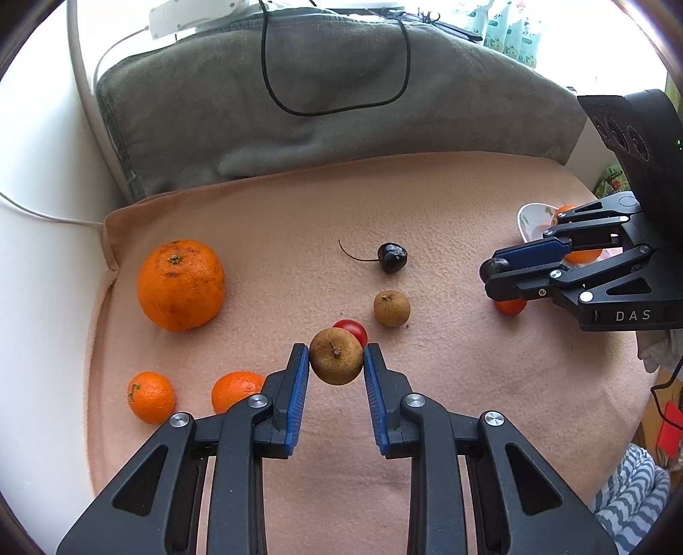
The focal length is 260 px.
[request] Less than 0.13 meters between the lens and the spot at pixel (153,115)?
[reply] no
[request] Along the camera's viewing axis, how much farther is the spot at pixel (334,122) than the spot at pixel (453,434)? Measure in meters. Use a full sentence.
[reply] Depth-wise, the spot at pixel (334,122) exceeds the spot at pixel (453,434) by 0.187 meters.
[request] How far is the spot at pixel (503,157) from where the picture was taken? Measure in meters. Use a full sentence.
[reply] The depth at the spot at pixel (503,157) is 0.343 meters.
[request] Compute the norm of the vector from the spot at pixel (402,396) to the spot at pixel (454,77). Measure in meters. Use a full sentence.
[reply] The distance separating the spot at pixel (402,396) and the spot at pixel (454,77) is roughly 0.336 meters.
[request] Determine whether the spot at pixel (152,413) is positioned at a distance of less than 0.2 meters from the camera.
[reply] yes
[request] So how far away from us is the spot at pixel (402,396) in this picture? Measure in meters. Use a full sentence.
[reply] The spot at pixel (402,396) is at a depth of 0.083 meters.
[request] Range to the spot at pixel (454,77)? Measure in meters. Use a full sentence.
[reply] In camera coordinates, the spot at pixel (454,77) has a depth of 0.217 meters.
